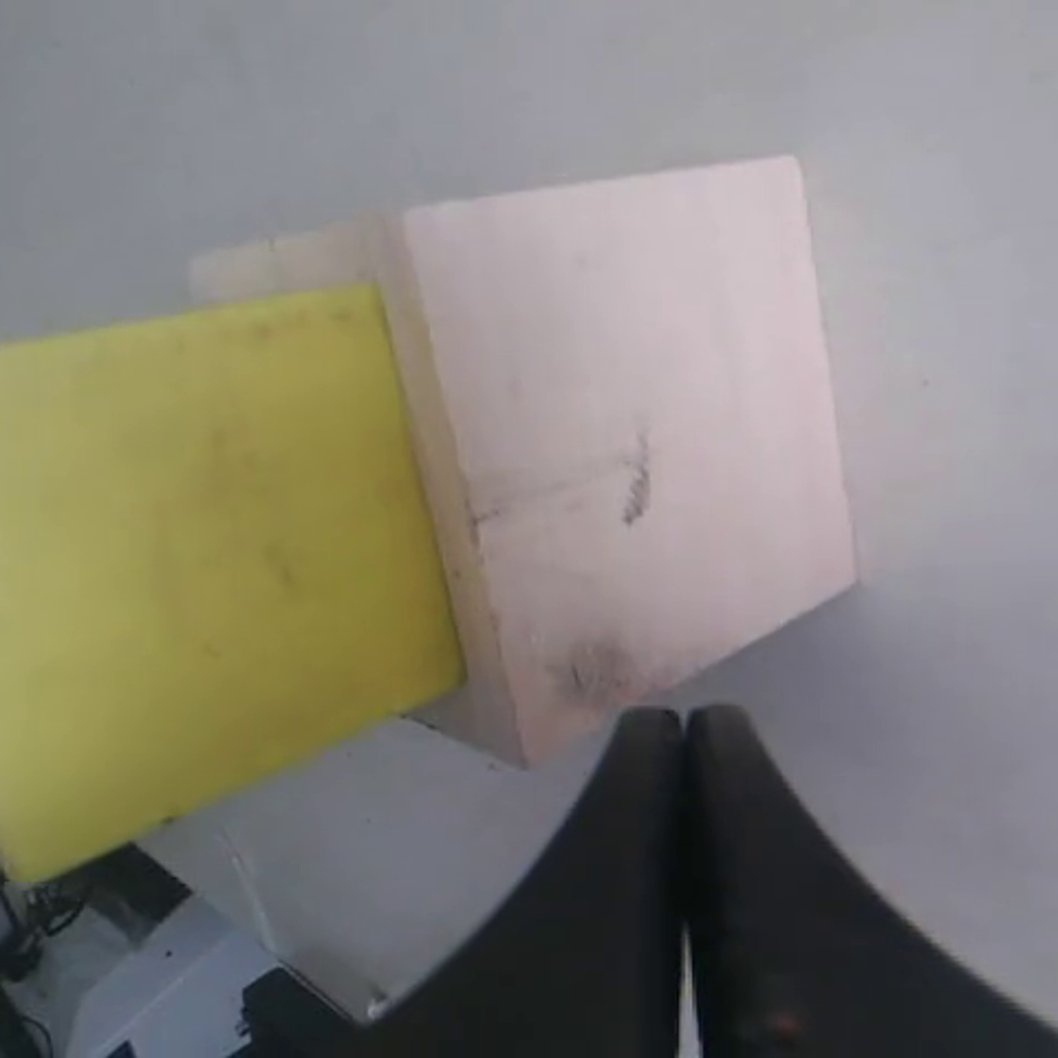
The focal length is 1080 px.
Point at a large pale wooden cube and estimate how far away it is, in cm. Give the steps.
Pixel: (609, 342)
Edge pixels: (490, 198), (595, 721)
Apparent size = sqrt((595 - 490)^2 + (721 - 198)^2) = 533 px
Real size: about 7.8 cm
Depth = focal length * real size / apparent size = 1080 * 7.8 / 533 = 15.8 cm
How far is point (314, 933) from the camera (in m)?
0.554
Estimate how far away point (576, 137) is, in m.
0.229
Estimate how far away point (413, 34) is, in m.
0.262
